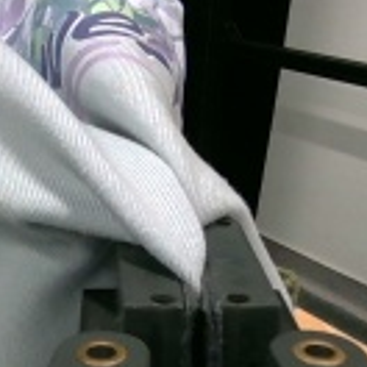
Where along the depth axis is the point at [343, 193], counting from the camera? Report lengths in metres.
1.674 m
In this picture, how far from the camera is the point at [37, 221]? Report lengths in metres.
0.110 m
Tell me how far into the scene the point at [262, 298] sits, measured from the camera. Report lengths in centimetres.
8.2 cm
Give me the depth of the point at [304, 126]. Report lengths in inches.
67.7 in
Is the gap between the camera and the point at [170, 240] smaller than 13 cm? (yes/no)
yes
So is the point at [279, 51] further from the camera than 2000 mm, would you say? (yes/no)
no
